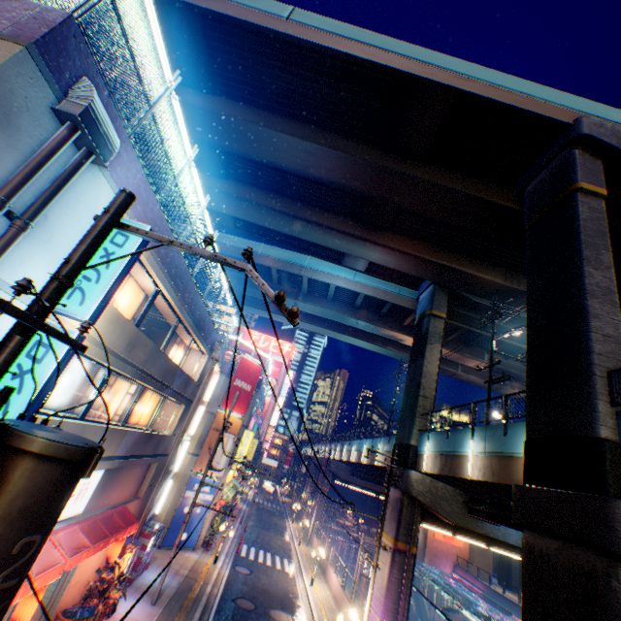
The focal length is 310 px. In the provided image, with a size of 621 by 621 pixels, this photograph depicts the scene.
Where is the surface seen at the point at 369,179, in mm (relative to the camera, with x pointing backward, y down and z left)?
(-19828, -8334, -3749)

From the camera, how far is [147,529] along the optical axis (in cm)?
1645

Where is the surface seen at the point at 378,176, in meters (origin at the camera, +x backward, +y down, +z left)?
(-19.36, -8.38, -4.27)

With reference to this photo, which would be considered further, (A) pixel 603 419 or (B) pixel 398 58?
(B) pixel 398 58

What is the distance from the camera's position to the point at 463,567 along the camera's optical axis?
149ft

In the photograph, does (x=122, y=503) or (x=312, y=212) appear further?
(x=312, y=212)

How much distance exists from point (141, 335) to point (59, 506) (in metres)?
8.37

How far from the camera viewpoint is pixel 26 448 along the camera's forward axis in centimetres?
250

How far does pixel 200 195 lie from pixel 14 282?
7.00 m

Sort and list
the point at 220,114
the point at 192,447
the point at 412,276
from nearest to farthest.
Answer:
the point at 220,114 → the point at 192,447 → the point at 412,276

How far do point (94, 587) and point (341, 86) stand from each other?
25.2 meters

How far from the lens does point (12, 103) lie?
459cm

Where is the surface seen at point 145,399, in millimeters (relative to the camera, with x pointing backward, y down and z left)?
(-14469, 4137, 7709)

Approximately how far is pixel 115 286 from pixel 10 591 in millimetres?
5472

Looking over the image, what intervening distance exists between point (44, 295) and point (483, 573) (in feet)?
221

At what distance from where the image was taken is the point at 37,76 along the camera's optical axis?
4797mm

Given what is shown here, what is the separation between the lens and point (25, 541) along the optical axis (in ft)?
8.07

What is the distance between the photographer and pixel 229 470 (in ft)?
81.7

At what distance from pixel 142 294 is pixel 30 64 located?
7.70 meters

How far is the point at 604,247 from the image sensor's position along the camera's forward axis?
12.6 m

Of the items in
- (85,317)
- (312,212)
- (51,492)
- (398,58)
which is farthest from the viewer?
(312,212)

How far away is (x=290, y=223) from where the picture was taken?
2584 cm
